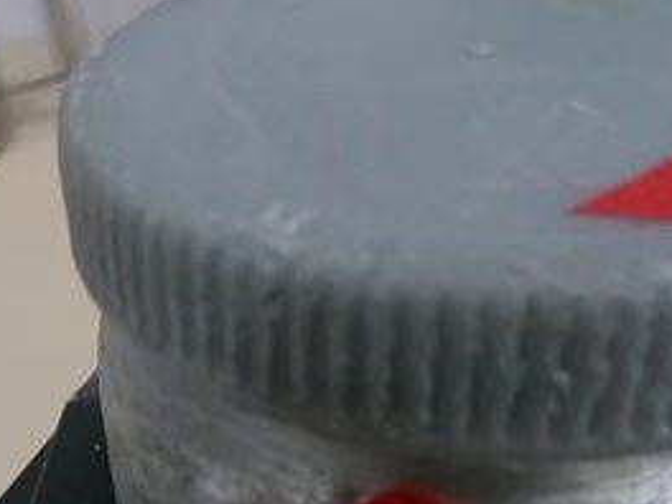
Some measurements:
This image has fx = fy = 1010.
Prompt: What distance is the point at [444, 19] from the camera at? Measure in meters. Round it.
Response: 0.07 m.

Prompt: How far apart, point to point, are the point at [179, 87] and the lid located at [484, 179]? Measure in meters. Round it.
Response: 0.02 m.

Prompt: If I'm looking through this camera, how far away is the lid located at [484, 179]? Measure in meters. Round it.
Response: 0.05 m.

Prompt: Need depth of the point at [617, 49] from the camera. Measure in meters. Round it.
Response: 0.07 m.

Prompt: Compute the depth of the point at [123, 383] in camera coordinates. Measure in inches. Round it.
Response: 2 in.

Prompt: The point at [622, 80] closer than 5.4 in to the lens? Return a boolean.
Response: True

